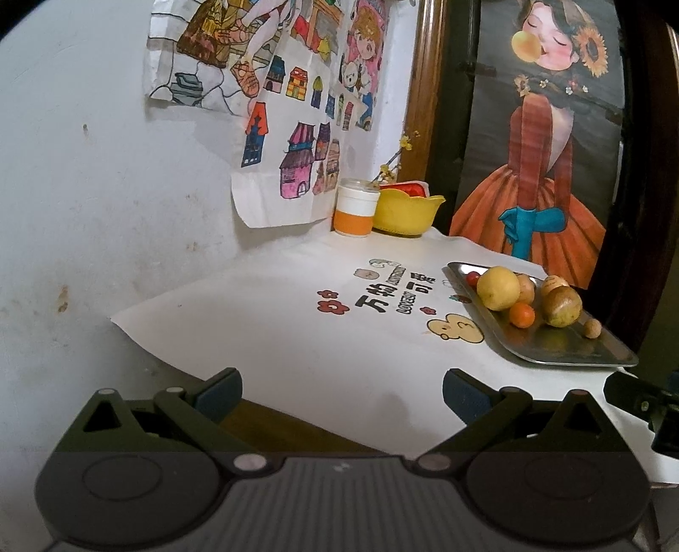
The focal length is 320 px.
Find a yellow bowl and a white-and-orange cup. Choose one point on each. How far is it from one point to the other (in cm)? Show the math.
Yellow bowl: pixel (399, 213), depth ≈ 64.0 cm
White-and-orange cup: pixel (357, 196), depth ≈ 57.4 cm
Difference in the image plane ≈ 9.3 cm
Depth difference = 64.0 - 57.4 = 6.6 cm
Distance = √(difference in the image plane² + depth difference²) = √(9.3² + 6.6²) = 11.4 cm
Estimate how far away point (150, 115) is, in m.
0.187
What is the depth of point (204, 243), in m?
0.305
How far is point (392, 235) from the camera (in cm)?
69.5
